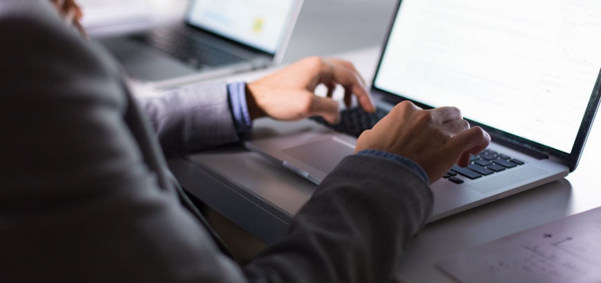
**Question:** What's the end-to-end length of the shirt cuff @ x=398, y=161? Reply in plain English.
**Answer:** About 2.6 inches, I think.

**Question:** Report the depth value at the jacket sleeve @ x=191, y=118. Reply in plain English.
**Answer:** Estimated at 42.8 inches.

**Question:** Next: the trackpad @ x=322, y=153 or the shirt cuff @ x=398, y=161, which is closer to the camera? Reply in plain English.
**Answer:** The closer one is the shirt cuff.

